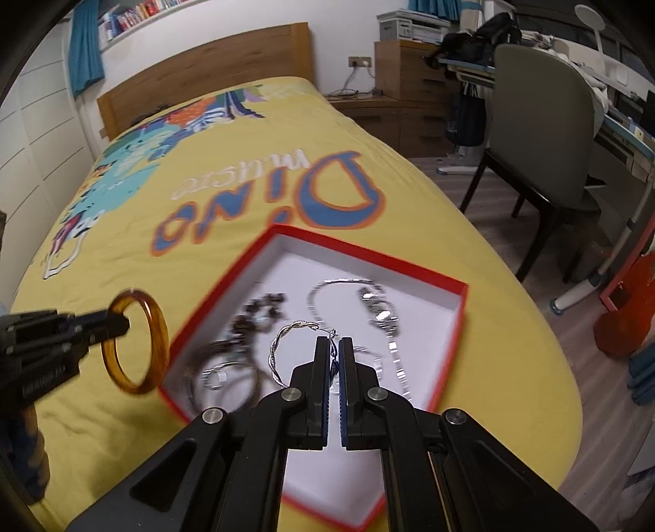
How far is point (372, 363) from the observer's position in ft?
0.644

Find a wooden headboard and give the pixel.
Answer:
(204, 69)

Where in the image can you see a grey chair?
(540, 135)

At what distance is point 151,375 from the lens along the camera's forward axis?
4.54 inches

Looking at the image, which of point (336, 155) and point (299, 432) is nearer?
point (299, 432)

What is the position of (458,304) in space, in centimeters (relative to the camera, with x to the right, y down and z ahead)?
(11.0, 2.2, 20.3)

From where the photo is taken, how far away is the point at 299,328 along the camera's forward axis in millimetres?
223

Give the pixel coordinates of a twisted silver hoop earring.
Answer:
(278, 352)

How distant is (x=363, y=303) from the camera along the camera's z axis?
0.763ft

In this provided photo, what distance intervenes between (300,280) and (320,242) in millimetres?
43

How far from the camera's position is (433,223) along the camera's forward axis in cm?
31.3

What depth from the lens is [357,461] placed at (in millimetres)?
148

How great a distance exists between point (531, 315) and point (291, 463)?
27.6cm

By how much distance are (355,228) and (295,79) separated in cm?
134.7

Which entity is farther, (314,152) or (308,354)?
(314,152)

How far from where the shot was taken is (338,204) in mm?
329

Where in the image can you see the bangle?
(157, 331)

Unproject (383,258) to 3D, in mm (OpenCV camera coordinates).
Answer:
(44, -19, 220)

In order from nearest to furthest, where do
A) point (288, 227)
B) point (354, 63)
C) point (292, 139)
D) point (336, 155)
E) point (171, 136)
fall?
1. point (288, 227)
2. point (336, 155)
3. point (292, 139)
4. point (171, 136)
5. point (354, 63)

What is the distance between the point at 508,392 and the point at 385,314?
0.452 feet

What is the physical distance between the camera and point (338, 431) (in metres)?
0.164
